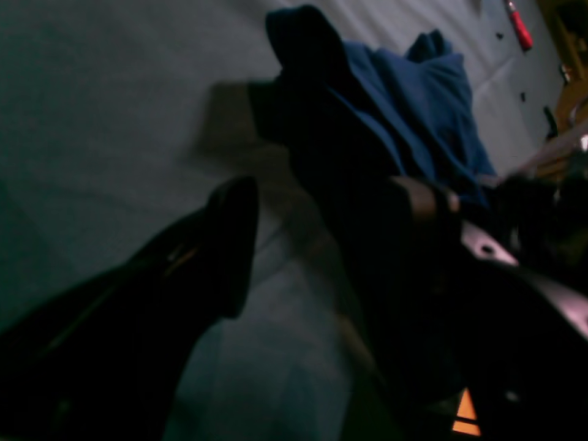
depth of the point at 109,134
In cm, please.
14.6 cm
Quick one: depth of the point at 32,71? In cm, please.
13.6 cm
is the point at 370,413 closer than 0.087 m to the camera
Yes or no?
no
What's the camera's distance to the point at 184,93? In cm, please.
17.0 cm
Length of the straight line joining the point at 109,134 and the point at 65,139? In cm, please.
1.5 cm
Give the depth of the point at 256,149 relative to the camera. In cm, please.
18.5 cm
